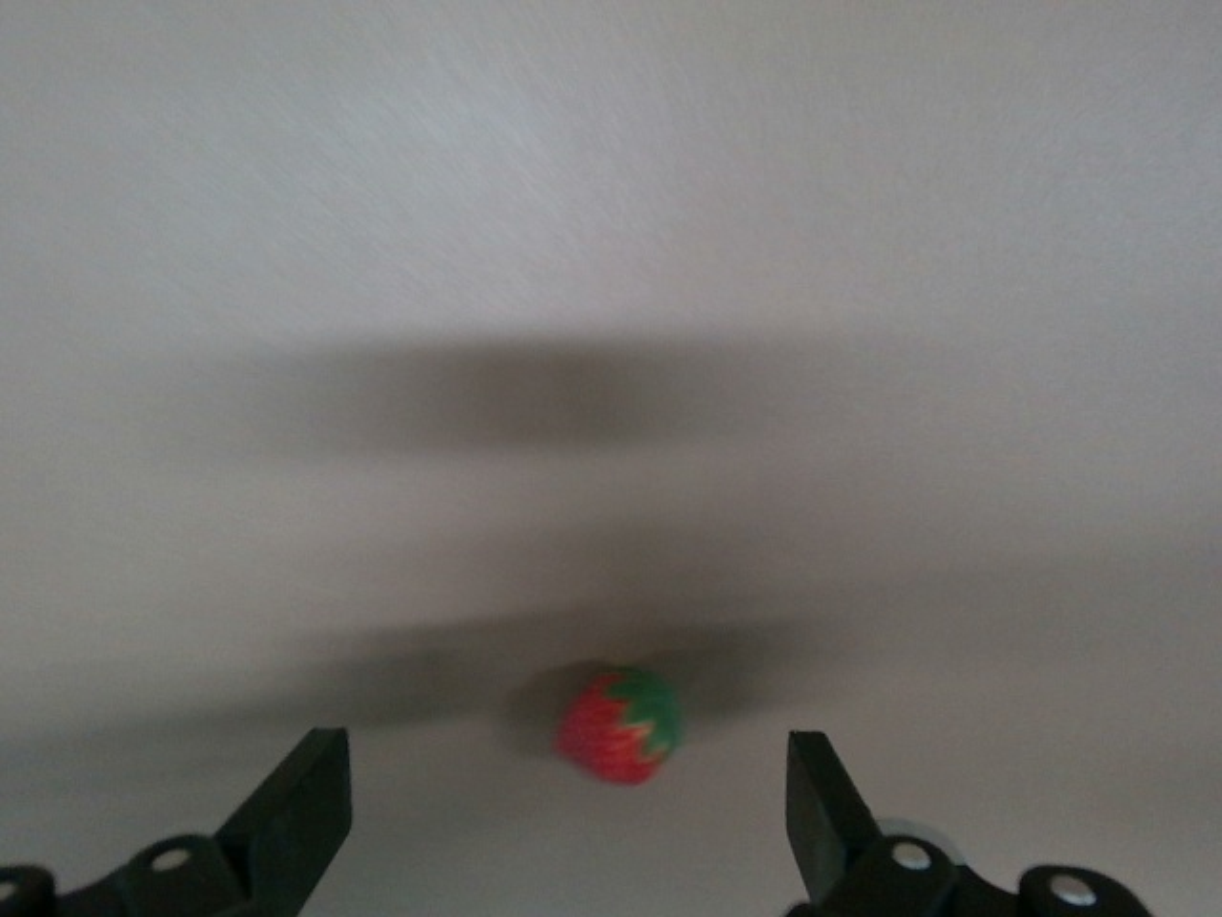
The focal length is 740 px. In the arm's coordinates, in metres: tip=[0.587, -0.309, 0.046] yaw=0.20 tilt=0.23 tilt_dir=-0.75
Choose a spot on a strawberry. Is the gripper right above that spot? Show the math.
Strawberry: pixel (617, 734)
Where the gripper would land: (555, 632)
Error right in the picture ~ 0.014 m
Error up in the picture ~ -0.019 m
Picture right, in the arm's axes = (cos(yaw), sin(yaw)) = (cos(0.20), sin(0.20)) = (0.980, 0.199)
Picture up, in the arm's axes = (-sin(yaw), cos(yaw)) = (-0.199, 0.980)
Move = error right * picture right + error up * picture up = 0.014 * (0.980, 0.199) + (-0.019) * (-0.199, 0.980) = (0.018, -0.016) m
Goal = tip + move = (0.587, -0.309) + (0.018, -0.016) = (0.605, -0.325) m
Distance to move = sqrt(0.018**2 + (-0.016)**2) = 0.024 m
Lined up (within 0.02 m)? 0.024 >= 0.02, so no
